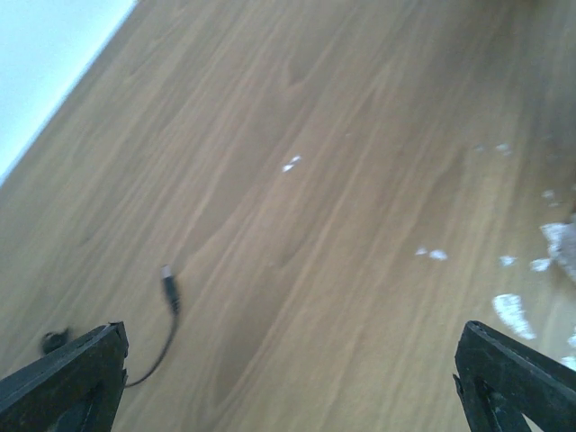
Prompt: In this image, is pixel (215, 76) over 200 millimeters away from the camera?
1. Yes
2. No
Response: 1. Yes

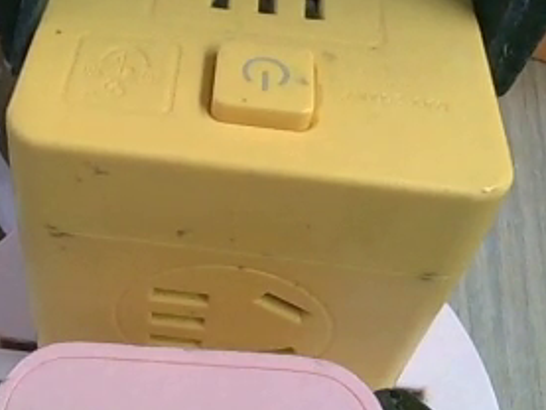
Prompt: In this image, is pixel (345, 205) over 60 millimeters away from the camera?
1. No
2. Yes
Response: 2. Yes

